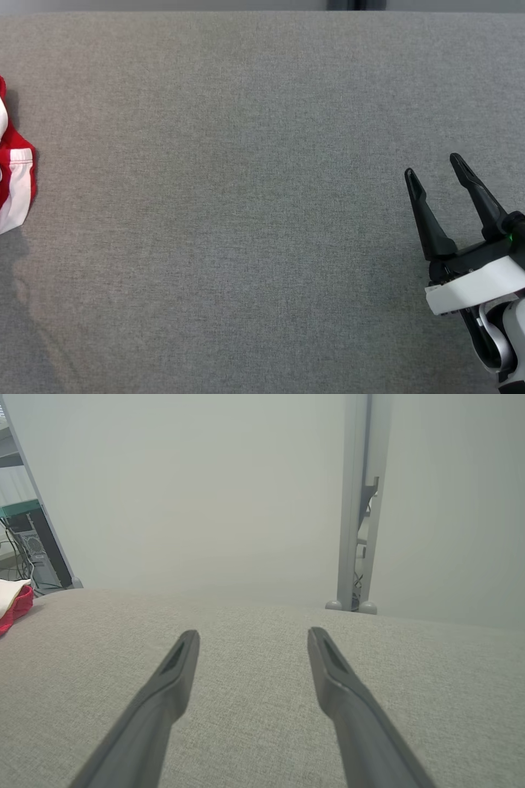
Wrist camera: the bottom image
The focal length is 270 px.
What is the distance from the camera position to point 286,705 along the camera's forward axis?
0.213 m

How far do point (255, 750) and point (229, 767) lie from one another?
19 millimetres

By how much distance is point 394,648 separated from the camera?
27.4cm

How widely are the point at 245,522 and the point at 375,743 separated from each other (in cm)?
58.3

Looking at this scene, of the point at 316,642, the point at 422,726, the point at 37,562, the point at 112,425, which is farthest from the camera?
the point at 37,562

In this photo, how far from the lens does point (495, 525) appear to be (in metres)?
0.457

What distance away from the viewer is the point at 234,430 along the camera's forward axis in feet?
1.741

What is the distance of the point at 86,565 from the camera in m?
0.836

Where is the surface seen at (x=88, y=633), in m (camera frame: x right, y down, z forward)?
(-0.229, 0.057, 0.341)

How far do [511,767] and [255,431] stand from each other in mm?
576

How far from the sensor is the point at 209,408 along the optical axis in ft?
1.727

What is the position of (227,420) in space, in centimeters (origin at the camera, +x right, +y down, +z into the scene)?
(-7.0, -33.9, 52.7)

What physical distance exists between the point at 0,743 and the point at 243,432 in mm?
575

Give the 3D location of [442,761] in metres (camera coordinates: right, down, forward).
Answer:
(0.112, 0.106, 0.169)

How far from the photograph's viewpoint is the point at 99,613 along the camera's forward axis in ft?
1.299

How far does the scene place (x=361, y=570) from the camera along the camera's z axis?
583 mm

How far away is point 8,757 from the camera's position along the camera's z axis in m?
0.185

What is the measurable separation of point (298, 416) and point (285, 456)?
72mm

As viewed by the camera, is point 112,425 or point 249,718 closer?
point 249,718

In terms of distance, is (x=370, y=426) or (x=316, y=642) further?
(x=370, y=426)

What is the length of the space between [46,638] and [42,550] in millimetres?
1082

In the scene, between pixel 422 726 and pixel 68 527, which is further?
pixel 68 527

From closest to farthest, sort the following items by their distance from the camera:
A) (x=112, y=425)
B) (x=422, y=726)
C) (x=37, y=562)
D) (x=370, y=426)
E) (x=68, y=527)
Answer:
(x=422, y=726) → (x=370, y=426) → (x=112, y=425) → (x=68, y=527) → (x=37, y=562)
